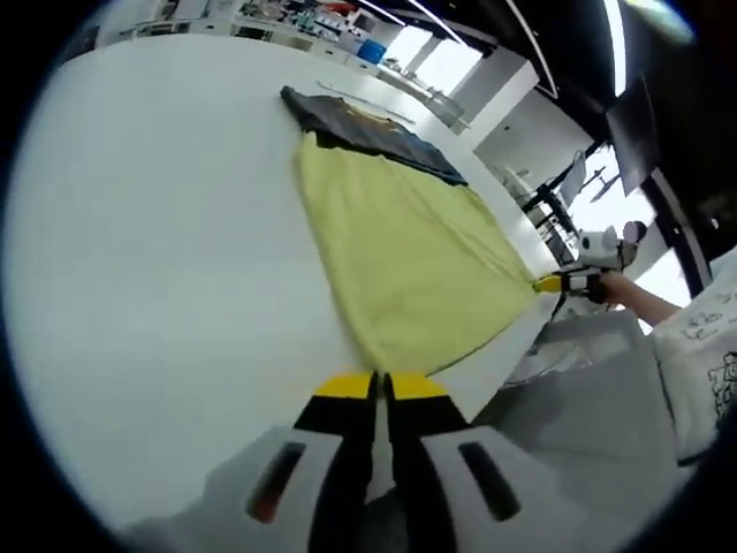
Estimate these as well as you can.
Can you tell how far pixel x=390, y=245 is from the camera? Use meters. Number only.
0.201
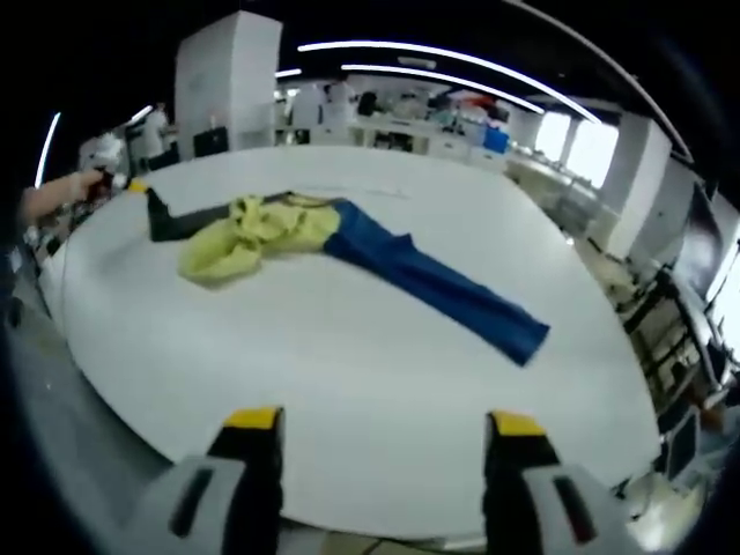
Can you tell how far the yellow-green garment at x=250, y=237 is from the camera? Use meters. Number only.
0.297
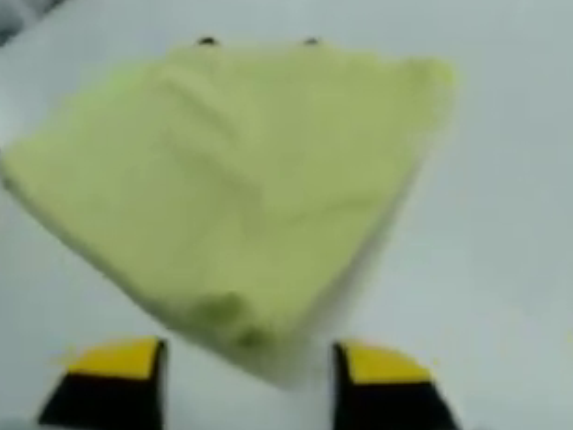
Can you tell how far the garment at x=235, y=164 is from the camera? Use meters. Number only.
0.216
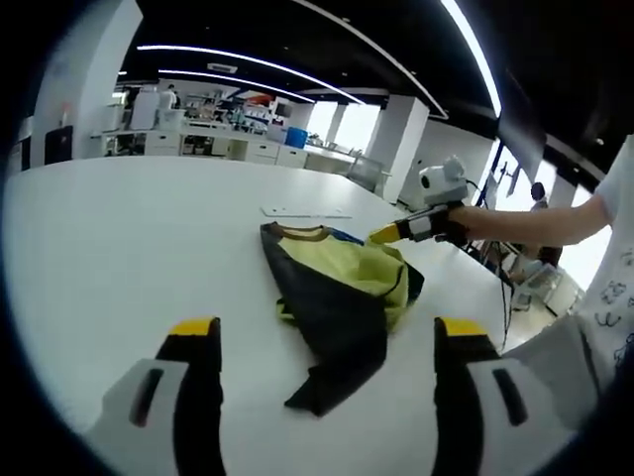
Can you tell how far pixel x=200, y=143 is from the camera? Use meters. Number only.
3.803
